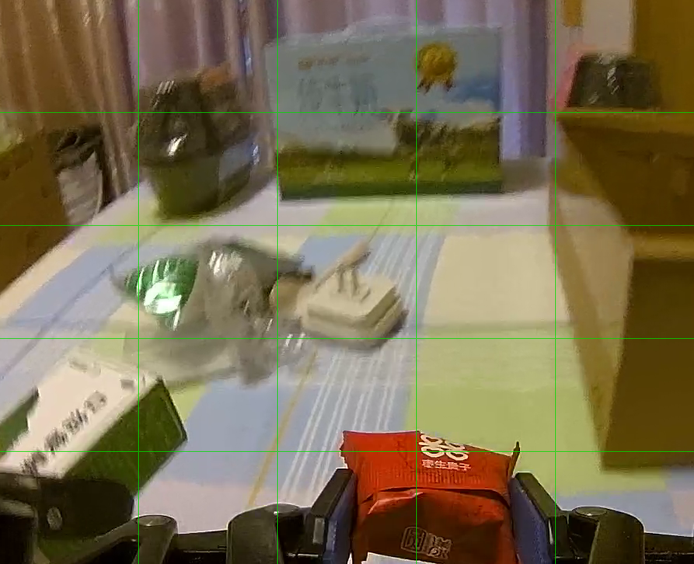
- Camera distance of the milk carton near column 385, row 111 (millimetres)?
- About 641 millimetres.
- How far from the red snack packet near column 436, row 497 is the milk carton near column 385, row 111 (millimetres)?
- About 574 millimetres.
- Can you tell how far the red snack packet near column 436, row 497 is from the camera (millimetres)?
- About 120 millimetres.
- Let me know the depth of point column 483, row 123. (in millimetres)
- About 626 millimetres.
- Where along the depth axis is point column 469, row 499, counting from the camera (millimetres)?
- About 121 millimetres.
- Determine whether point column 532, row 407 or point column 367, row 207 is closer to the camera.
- Point column 532, row 407.
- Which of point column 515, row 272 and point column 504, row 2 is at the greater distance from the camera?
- Point column 504, row 2.
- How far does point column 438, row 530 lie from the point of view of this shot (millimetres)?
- About 122 millimetres.
